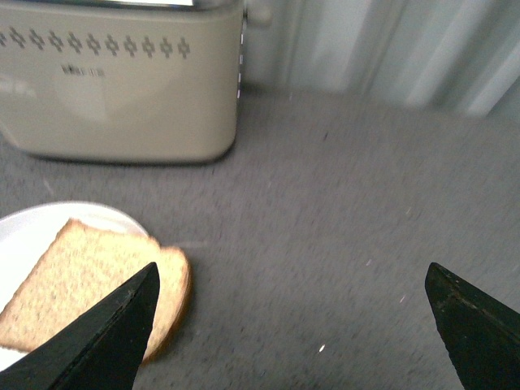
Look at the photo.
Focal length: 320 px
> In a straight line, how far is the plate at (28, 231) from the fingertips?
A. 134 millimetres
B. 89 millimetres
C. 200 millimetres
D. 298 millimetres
D.
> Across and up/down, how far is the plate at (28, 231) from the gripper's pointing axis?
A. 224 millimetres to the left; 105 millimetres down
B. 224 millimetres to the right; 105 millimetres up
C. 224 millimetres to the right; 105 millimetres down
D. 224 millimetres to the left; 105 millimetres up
A.
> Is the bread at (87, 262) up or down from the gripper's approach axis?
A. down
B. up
A.
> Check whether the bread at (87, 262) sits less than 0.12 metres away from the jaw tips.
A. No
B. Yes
A.
